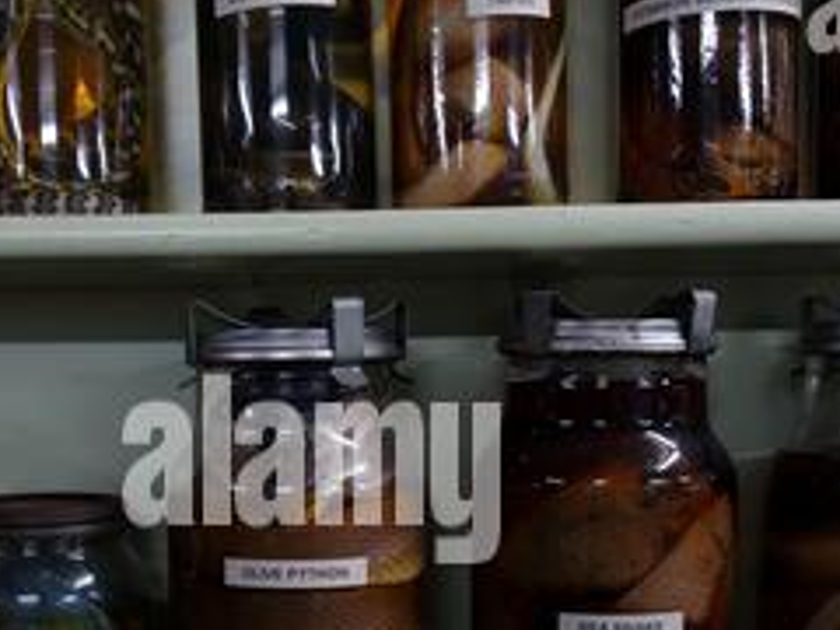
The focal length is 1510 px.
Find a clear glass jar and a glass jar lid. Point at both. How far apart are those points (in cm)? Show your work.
Clear glass jar: pixel (607, 600), depth ≈ 65.4 cm
Glass jar lid: pixel (610, 334), depth ≈ 65.2 cm
Offset in the image plane ≈ 11.5 cm
Depth offset = 65.4 - 65.2 = 0.2 cm
Total distance = sqrt(offset in the image plane^2 + depth offset^2) = sqrt(11.5^2 + 0.2^2) = 11.5 cm
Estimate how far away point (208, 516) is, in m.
0.674
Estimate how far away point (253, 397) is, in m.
0.693
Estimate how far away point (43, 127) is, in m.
0.674
